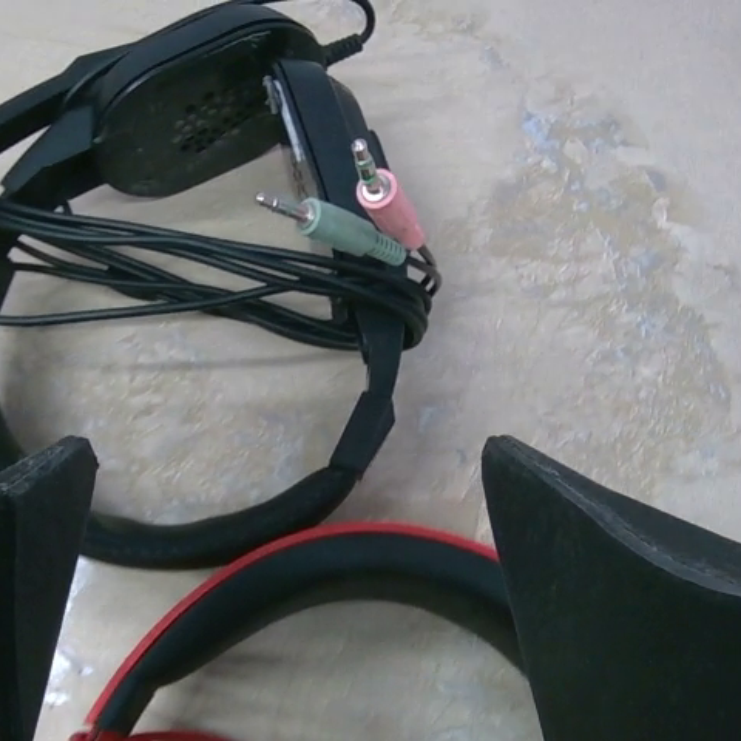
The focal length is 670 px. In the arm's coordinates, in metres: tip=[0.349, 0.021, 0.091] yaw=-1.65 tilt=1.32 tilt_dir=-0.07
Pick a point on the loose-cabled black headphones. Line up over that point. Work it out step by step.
Loose-cabled black headphones: at (169, 107)
Where the gripper would land: (295, 504)
Offset right in the picture ≈ -0.040 m
Offset up in the picture ≈ 0.128 m
Picture right, in the arm's axes = (cos(yaw), sin(yaw)) = (cos(-1.65), sin(-1.65)) = (-0.079, -0.997)
Picture up, in the arm's axes = (-sin(yaw), cos(yaw)) = (0.997, -0.079)
Move = offset right * picture right + offset up * picture up = -0.040 * (-0.079, -0.997) + 0.128 * (0.997, -0.079) = (0.131, 0.030) m
Goal = tip + move = (0.349, 0.021) + (0.131, 0.030) = (0.480, 0.051) m
Distance to move = sqrt(0.131^2 + 0.030^2) = 0.134 m
Lined up before moving (within 0.02 m)? 0.134 >= 0.02, so no
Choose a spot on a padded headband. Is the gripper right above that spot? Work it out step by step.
Padded headband: at (383, 562)
Where the gripper would land: (295, 504)
Offset right in the picture ≈ 0.024 m
Offset up in the picture ≈ -0.017 m
Picture right, in the arm's axes = (cos(yaw), sin(yaw)) = (cos(-1.65), sin(-1.65)) = (-0.079, -0.997)
Picture up, in the arm's axes = (-sin(yaw), cos(yaw)) = (0.997, -0.079)
Move = offset right * picture right + offset up * picture up = 0.024 * (-0.079, -0.997) + (-0.017) * (0.997, -0.079) = (-0.019, -0.023) m
Goal = tip + move = (0.349, 0.021) + (-0.019, -0.023) = (0.330, -0.002) m
Distance to move = sqrt((-0.019)^2 + (-0.023)^2) = 0.030 m
Lined up (within 0.02 m)? 0.030 >= 0.02, so no
